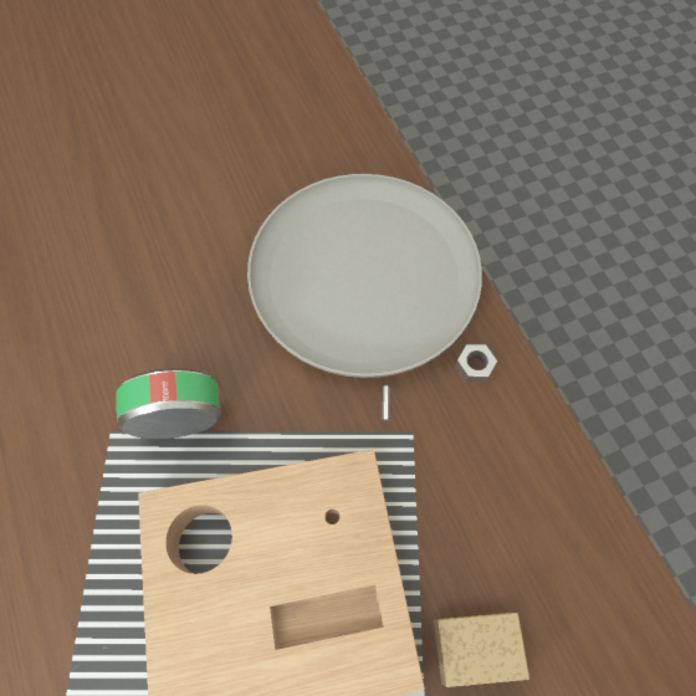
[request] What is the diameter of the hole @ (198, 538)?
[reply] Approximately 5.2 centimeters.
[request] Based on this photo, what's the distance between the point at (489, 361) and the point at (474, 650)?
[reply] Approximately 24.6 centimeters.
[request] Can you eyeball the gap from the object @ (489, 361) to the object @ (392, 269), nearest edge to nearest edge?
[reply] Approximately 1.0 centimeters.
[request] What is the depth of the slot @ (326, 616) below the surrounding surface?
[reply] Approximately 2.0 centimeters.
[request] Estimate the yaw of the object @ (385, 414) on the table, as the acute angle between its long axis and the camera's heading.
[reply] Approximately 1°.
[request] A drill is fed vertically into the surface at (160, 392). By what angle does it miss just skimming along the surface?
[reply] Approximately 85°.
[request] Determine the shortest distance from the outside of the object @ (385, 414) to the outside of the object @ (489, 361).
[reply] Approximately 6.7 centimeters.
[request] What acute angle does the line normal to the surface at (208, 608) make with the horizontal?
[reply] Approximately 90°.
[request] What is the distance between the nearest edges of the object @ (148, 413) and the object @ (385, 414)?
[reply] Approximately 14.6 centimeters.
